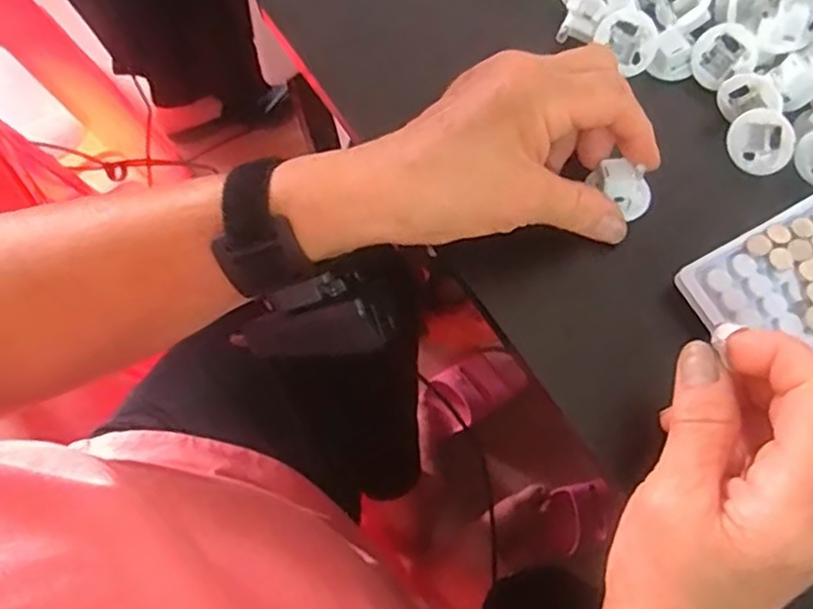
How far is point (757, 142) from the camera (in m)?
0.341
